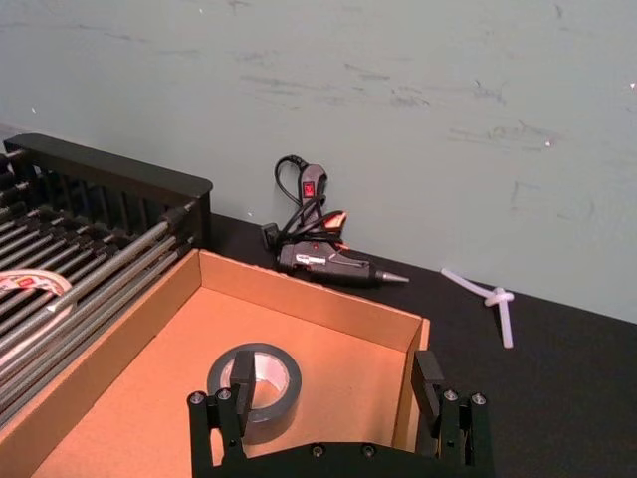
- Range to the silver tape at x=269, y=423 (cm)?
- 23.1 cm
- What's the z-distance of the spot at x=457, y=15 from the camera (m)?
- 0.286 m
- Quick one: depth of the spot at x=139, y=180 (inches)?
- 13.0 in
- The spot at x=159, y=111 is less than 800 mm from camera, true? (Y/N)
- Y
